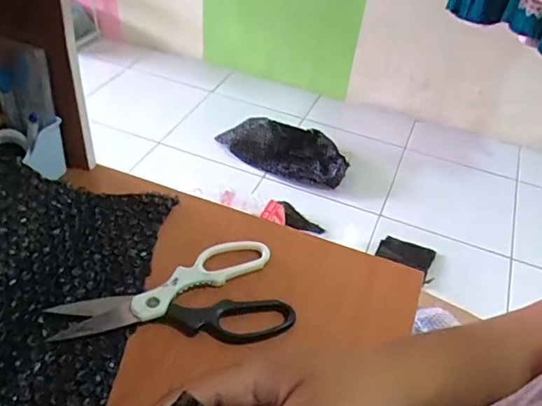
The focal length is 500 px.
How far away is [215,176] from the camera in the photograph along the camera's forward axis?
170.1 cm

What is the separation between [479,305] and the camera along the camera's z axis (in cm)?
140.4

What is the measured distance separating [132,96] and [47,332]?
1.869 m

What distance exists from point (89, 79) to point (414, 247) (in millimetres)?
1443

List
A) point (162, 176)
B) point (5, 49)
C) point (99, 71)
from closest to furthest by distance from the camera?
point (5, 49) → point (162, 176) → point (99, 71)

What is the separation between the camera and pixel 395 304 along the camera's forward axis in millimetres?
452

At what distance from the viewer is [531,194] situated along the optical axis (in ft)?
5.593

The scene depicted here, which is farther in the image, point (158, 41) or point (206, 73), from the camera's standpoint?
point (158, 41)

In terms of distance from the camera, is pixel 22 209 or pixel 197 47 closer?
pixel 22 209

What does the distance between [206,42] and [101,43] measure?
0.470m

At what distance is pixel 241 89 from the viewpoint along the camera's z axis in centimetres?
202.2

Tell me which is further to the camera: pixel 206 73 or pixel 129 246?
pixel 206 73

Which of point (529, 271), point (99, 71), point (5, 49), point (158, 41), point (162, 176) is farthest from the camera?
point (158, 41)

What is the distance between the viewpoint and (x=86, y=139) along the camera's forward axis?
0.531 meters

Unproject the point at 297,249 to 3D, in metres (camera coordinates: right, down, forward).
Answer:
(0.026, 0.046, 0.490)

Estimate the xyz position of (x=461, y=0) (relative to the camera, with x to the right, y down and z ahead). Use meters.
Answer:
(0.557, -0.594, 1.467)

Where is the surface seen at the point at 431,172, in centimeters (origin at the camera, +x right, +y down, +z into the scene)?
(57.7, -10.9, 179.8)

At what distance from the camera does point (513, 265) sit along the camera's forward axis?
1.460 metres

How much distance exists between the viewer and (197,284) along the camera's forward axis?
17.40 inches

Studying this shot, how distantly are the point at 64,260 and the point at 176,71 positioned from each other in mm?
1689

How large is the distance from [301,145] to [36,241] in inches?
51.14

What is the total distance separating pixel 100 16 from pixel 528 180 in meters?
1.866

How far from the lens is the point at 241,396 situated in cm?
27.1
